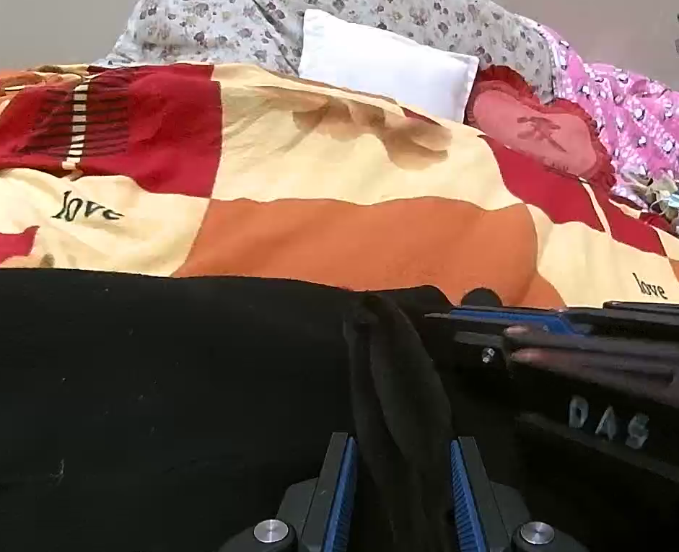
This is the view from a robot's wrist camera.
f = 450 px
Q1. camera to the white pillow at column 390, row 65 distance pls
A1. about 34.4 inches

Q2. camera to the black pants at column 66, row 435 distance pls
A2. about 4.1 inches

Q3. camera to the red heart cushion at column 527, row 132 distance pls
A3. about 37.1 inches

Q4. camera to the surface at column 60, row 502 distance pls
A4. about 3.6 inches

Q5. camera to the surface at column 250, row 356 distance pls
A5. about 5.5 inches

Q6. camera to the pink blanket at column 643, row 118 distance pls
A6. about 44.7 inches

